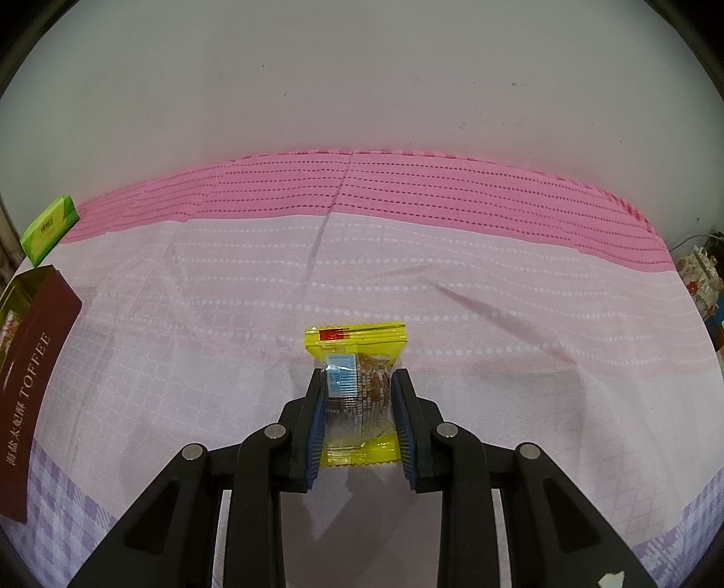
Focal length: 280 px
how about the yellow-wrapped snack located at (355, 358), is it farther than 80 millimeters from the camera
(yes/no) -> Yes
What's the distance to the spot at (405, 87) from the camera position (mm)? Tell me briefly. -> Its depth is about 240 millimeters.
Work out how much farther the spot at (348, 187) lies from the camera than the spot at (310, 245) does. Report lengths in mm. Tell me briefly. -> Estimated 55 millimeters.
